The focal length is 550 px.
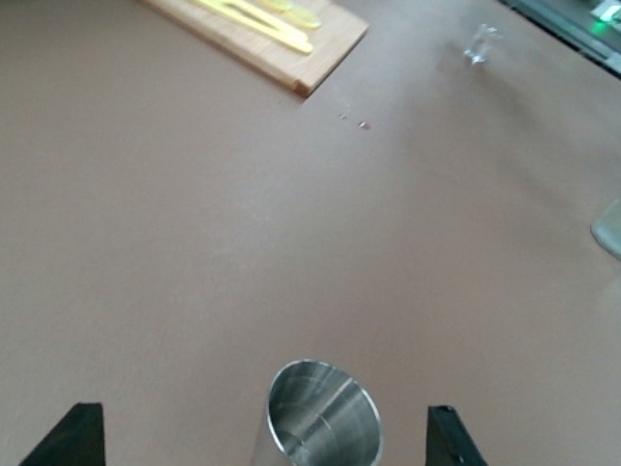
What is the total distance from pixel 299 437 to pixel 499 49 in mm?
1203

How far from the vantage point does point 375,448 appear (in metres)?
0.22

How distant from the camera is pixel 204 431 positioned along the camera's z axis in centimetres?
30.5

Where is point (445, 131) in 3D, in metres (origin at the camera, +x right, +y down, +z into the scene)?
(0.187, -0.141, 0.754)

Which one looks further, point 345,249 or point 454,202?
point 454,202

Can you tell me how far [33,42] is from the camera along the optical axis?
0.47m

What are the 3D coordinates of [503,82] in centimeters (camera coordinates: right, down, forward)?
(37.8, -29.6, 106.0)

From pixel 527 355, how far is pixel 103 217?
371 mm

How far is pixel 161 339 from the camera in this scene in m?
0.33

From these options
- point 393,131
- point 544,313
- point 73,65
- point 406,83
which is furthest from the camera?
point 406,83

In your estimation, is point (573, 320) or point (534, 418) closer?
point (534, 418)

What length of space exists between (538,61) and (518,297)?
1.00m

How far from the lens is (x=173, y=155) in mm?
454

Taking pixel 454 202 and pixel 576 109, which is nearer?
pixel 454 202

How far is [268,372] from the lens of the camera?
35.1cm

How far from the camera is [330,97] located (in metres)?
0.66

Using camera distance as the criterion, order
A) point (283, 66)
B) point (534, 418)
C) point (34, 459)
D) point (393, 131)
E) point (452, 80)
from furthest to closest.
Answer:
point (452, 80)
point (393, 131)
point (283, 66)
point (534, 418)
point (34, 459)

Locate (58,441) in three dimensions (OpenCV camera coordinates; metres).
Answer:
(-0.059, 0.049, 0.128)

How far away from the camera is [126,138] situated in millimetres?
441

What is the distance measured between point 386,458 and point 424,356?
0.327 ft

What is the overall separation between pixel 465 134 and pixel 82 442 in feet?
2.39

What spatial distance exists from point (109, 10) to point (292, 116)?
226mm

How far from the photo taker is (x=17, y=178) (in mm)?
364
